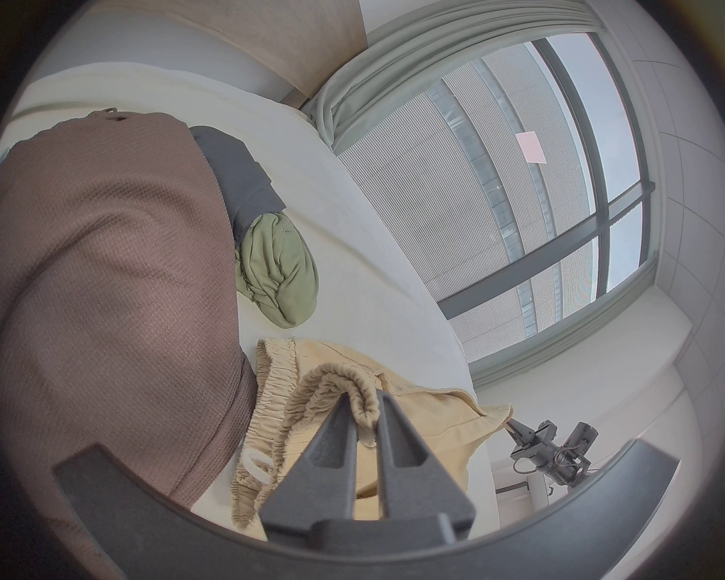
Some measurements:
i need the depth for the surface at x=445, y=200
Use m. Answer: About 1.079 m
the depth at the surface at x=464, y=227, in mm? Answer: About 1164 mm
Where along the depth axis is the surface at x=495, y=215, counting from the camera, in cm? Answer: About 108.7 cm
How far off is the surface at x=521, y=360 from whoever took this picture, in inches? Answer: About 57.8 in
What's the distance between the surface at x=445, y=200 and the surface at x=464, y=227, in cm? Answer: About 23.2 cm
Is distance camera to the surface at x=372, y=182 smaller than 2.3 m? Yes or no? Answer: Yes
